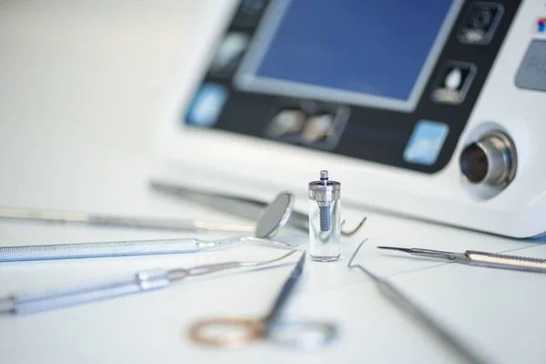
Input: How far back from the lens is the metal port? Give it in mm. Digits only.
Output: 618
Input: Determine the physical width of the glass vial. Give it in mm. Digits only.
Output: 15
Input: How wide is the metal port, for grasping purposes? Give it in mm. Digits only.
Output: 28
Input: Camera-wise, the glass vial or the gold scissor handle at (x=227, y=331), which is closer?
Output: gold scissor handle
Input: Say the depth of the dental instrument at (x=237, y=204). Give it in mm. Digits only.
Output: 689
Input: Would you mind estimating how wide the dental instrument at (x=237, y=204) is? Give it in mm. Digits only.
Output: 10
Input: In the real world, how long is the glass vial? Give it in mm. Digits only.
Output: 45
